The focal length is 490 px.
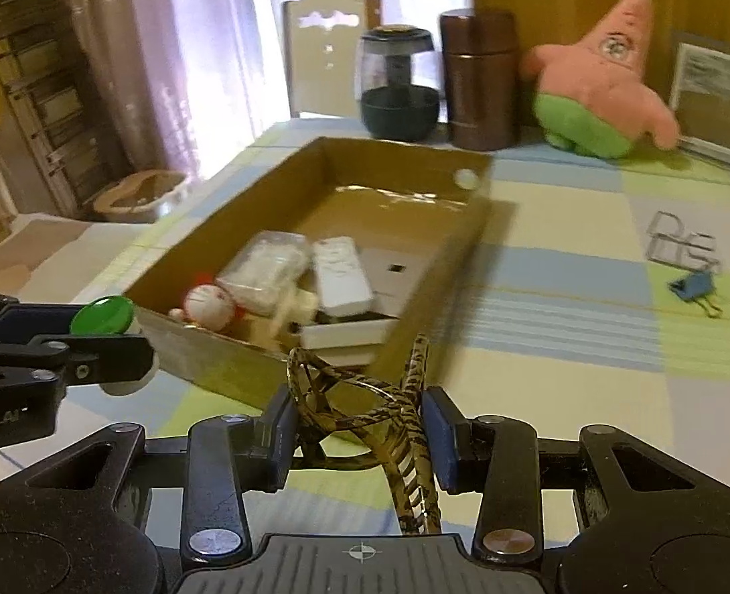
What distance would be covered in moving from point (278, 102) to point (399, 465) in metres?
1.77

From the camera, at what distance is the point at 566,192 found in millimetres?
551

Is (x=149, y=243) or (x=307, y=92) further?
(x=307, y=92)

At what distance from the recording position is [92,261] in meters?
1.06

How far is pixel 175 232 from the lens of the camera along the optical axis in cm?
56.5

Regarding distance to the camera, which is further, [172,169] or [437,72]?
[172,169]

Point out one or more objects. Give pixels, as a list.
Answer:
- box (429,241)

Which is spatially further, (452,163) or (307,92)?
(307,92)

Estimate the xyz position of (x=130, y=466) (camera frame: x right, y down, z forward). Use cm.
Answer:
(-4.0, 2.9, 7.5)

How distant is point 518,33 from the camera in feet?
2.10

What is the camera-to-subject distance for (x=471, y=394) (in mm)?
338

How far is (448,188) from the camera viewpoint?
55.1 centimetres

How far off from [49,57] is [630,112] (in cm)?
226.4

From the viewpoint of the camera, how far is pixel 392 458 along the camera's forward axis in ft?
0.39

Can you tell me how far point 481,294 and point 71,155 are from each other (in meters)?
2.15

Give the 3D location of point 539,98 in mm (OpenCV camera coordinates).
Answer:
(240, -269, 620)

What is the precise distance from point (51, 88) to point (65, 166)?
1.210 feet

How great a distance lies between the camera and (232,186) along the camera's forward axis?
648 mm
